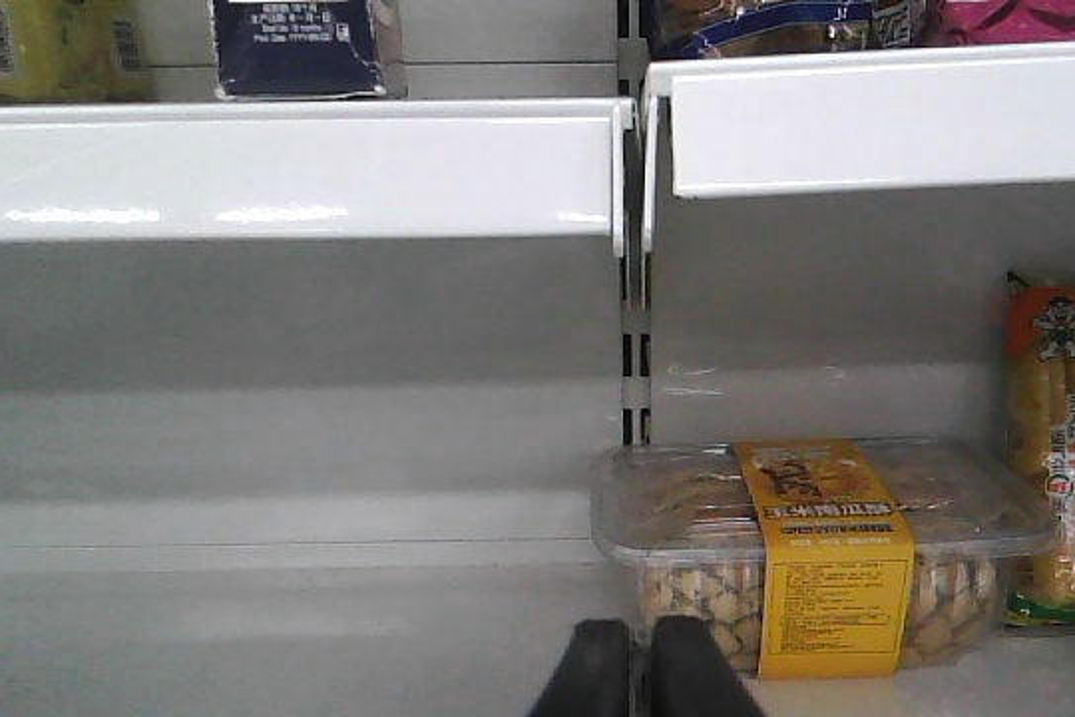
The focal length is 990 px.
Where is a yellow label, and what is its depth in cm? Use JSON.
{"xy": [825, 548], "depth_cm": 48.4}
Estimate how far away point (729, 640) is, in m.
0.524
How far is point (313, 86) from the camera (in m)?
0.279
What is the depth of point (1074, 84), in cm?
23.0
